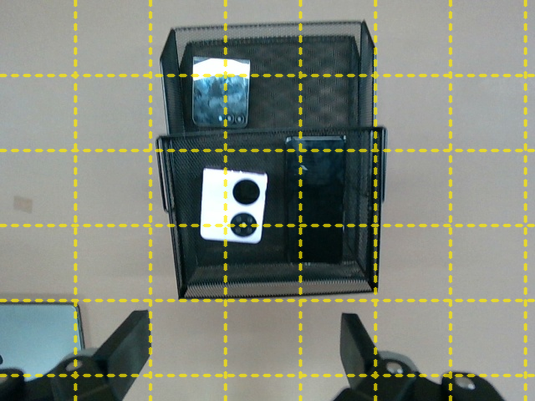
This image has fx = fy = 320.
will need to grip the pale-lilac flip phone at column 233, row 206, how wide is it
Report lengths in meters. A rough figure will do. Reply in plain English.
Roughly 0.07 m.
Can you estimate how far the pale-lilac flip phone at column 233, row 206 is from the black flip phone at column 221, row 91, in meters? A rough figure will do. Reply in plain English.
Straight line: 0.15 m.
